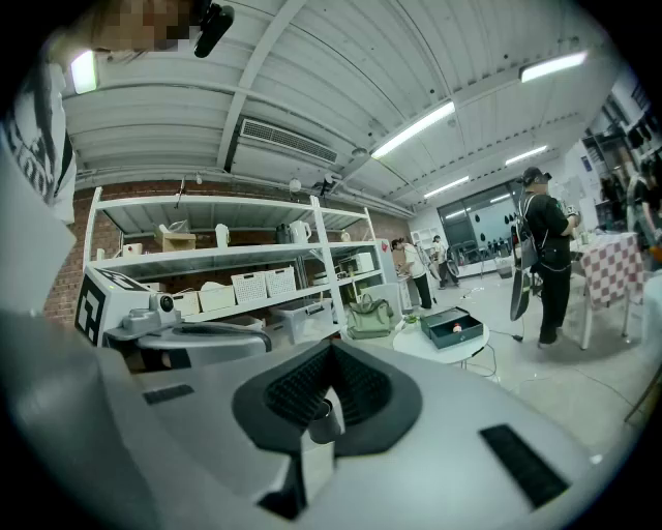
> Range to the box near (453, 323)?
roughly 64 cm
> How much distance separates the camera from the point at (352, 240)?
roughly 292 cm
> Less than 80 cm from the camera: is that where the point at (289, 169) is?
nope
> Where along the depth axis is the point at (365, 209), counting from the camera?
roughly 226 cm
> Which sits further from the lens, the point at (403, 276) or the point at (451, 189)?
the point at (451, 189)
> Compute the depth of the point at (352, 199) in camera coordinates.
roughly 282 cm
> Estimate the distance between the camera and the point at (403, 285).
roughly 275 cm
